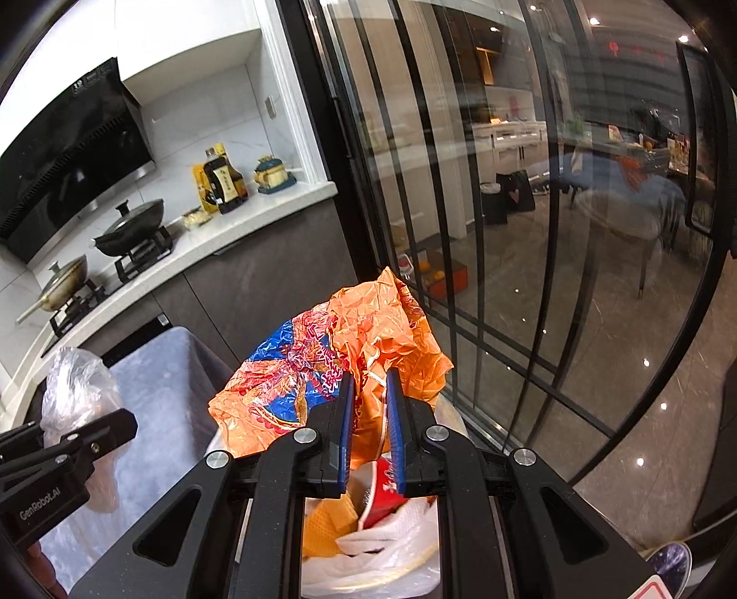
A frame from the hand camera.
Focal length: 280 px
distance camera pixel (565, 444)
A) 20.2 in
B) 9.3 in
A) 20.2 in
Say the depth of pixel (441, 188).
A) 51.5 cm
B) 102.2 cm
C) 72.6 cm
A) 51.5 cm
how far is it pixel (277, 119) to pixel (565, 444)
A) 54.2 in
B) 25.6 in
A) 54.2 in
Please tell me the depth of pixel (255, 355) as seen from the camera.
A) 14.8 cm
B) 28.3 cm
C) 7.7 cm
A) 14.8 cm
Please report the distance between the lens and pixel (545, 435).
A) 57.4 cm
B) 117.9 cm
A) 57.4 cm
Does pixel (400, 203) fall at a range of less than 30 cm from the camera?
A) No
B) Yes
A) No
